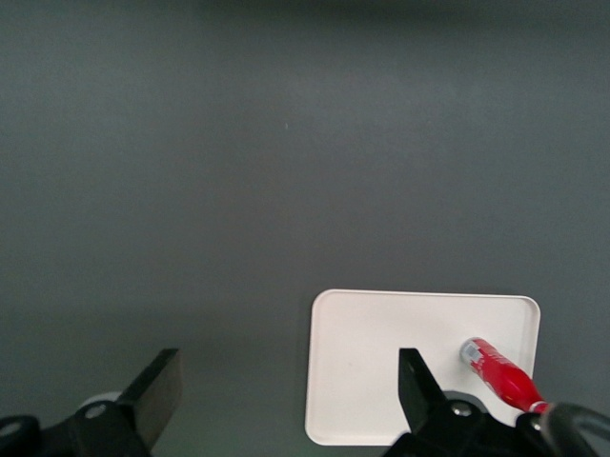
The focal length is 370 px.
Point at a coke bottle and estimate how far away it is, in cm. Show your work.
Location: (498, 370)
Edges: (492, 391), (516, 365)
Size in pixels = sqrt((516 - 492)^2 + (391 - 365)^2) = 35 px
Physical size: about 4.9 cm
Distance from the camera = focal length * physical size / size in pixels = 370 * 4.9 / 35 = 51.8 cm
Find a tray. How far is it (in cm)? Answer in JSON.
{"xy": [382, 352], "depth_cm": 60.0}
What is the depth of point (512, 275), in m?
0.60
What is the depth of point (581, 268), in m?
0.61
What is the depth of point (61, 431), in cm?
9.7
